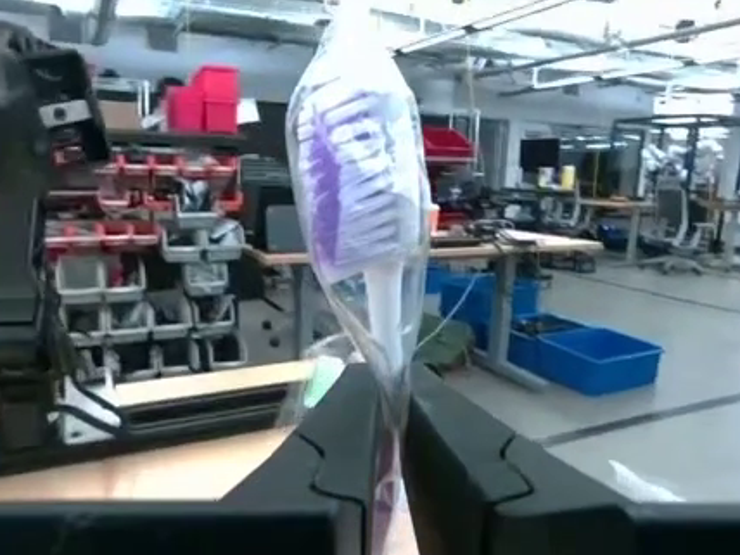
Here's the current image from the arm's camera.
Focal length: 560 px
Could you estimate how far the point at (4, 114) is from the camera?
around 0.22 metres
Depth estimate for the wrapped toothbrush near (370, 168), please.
around 0.09 metres
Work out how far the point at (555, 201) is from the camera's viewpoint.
around 4.97 metres
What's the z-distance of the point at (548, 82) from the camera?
around 5.21 metres
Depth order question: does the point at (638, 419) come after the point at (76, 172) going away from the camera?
yes
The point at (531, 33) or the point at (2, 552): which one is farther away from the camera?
the point at (531, 33)
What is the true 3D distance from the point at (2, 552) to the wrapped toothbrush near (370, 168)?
around 0.07 metres
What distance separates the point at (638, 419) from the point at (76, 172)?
around 2.73 metres
